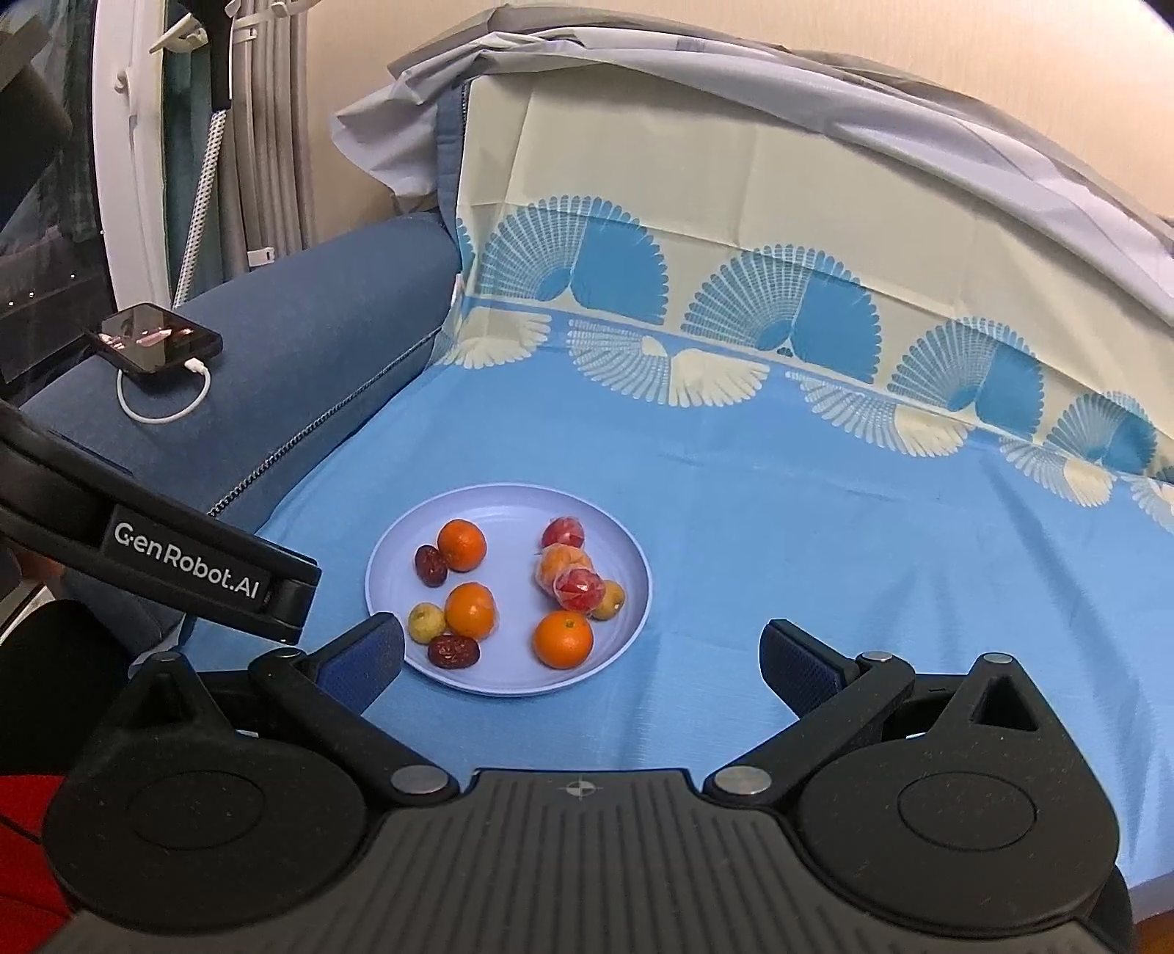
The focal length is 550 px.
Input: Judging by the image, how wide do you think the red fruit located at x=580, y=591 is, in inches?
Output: 1.3
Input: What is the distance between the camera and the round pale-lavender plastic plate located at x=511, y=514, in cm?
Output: 44.2
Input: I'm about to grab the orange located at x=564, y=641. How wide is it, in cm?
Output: 3.8
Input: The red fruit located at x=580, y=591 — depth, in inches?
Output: 13.3
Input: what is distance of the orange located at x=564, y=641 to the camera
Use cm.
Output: 32.7
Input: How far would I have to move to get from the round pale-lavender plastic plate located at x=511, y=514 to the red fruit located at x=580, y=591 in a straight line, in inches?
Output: 5.0
